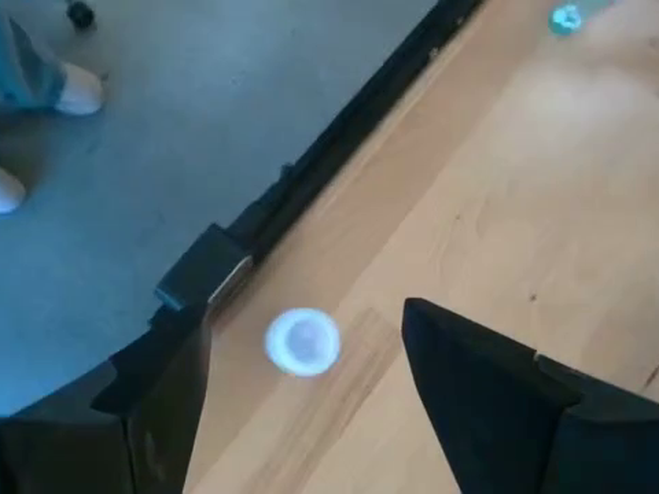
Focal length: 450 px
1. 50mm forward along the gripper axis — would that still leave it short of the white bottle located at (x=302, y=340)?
Yes
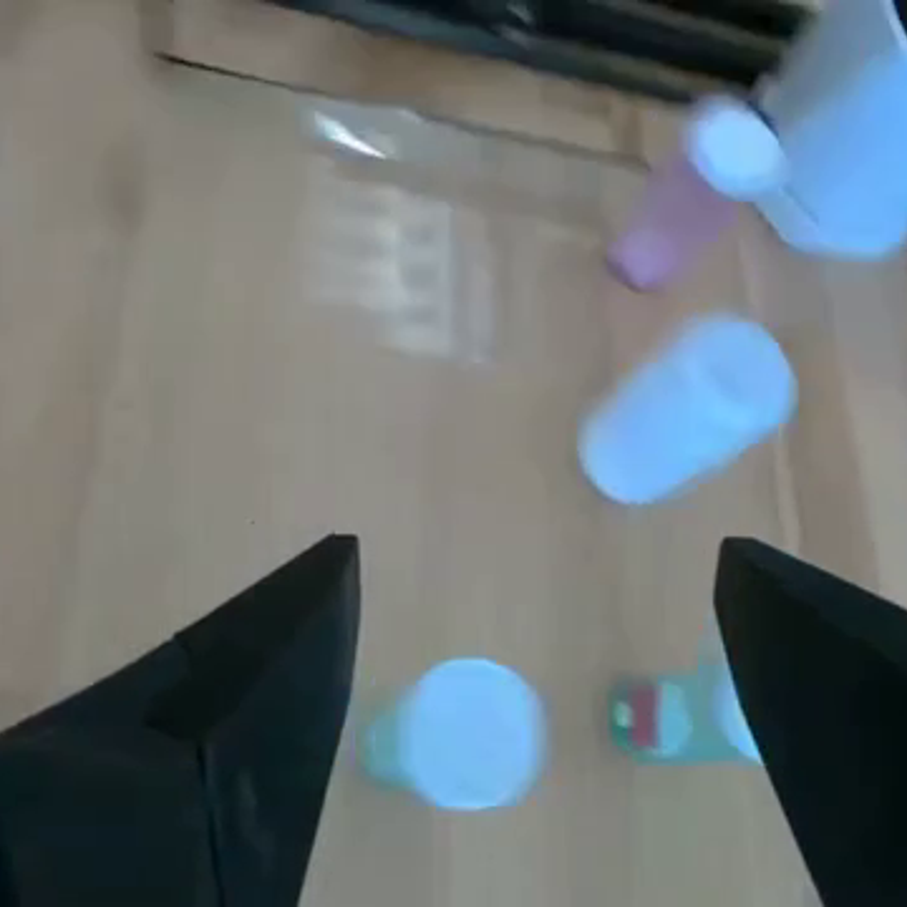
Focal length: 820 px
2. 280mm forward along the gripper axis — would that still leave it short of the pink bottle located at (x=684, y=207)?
No
